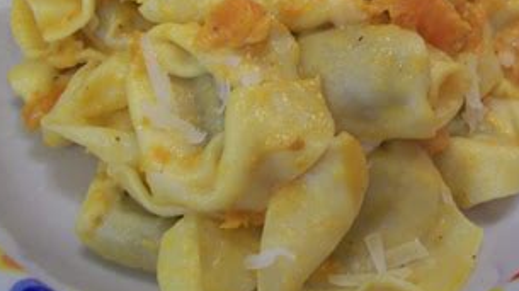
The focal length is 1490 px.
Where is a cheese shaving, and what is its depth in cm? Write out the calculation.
Position in the image: (365, 278)
Edge pixels: (329, 281), (410, 273)
Apparent span = sqrt((410 - 329)^2 + (281 - 273)^2) = 81 px
Actual span ≈ 2.2 cm
Depth = focal length * actual span / apparent span = 1490 * 2.2 / 81 = 40.5 cm
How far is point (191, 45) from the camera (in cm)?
40.4
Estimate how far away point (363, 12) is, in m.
0.418
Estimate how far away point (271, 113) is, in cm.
38.6
